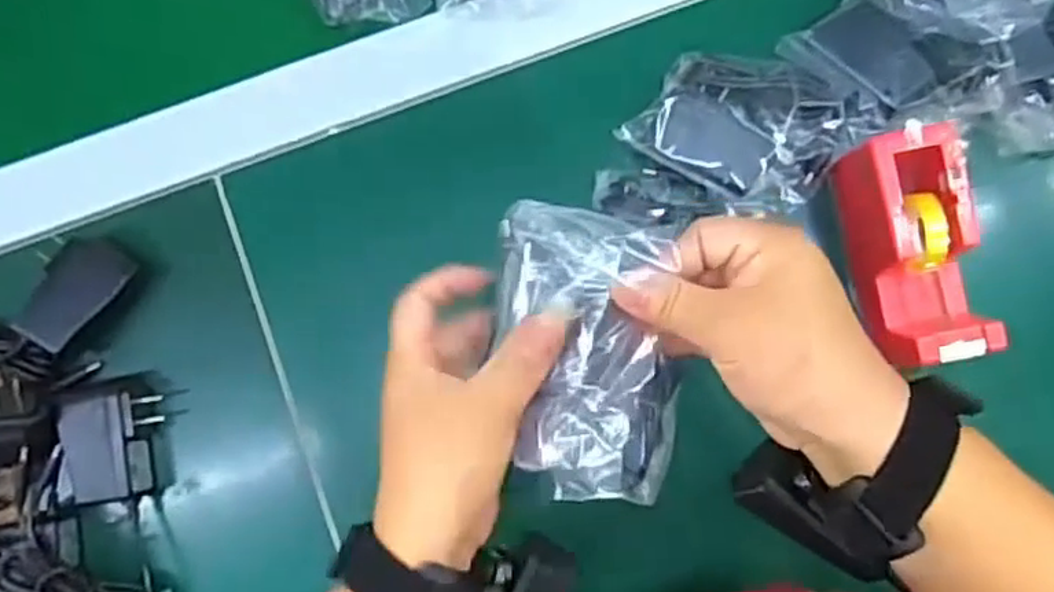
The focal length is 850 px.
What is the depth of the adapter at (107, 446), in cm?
52.4
